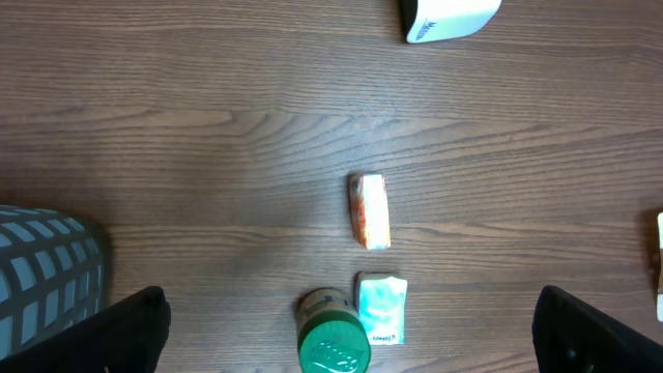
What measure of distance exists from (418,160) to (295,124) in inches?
5.68

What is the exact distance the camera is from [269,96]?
36.3 centimetres

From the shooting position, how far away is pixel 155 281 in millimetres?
357

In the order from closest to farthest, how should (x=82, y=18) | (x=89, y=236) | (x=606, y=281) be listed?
1. (x=89, y=236)
2. (x=82, y=18)
3. (x=606, y=281)

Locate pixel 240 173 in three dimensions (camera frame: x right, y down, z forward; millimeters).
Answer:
(-99, -15, 363)

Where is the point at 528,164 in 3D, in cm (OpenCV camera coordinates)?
(23.7, -2.8, 40.4)

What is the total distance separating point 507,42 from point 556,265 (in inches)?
10.99

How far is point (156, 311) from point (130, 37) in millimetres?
353

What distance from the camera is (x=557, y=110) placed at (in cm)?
40.6

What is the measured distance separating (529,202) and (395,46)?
9.74 inches

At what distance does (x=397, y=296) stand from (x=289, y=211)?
148 millimetres

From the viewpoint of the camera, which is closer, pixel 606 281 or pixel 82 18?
pixel 82 18

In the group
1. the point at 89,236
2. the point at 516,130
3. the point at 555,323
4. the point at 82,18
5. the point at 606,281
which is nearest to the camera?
the point at 555,323

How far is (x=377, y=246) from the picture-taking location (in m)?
0.331

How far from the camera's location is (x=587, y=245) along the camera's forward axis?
420 mm

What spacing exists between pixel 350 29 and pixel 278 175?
7.08 inches

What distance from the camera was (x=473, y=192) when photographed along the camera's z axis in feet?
1.304

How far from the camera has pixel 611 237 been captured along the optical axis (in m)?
0.424

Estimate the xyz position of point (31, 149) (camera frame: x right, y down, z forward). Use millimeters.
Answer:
(-304, -38, 336)

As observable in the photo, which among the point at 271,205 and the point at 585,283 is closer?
the point at 271,205

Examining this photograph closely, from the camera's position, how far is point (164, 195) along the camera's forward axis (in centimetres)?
35.4

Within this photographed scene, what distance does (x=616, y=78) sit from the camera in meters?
0.414
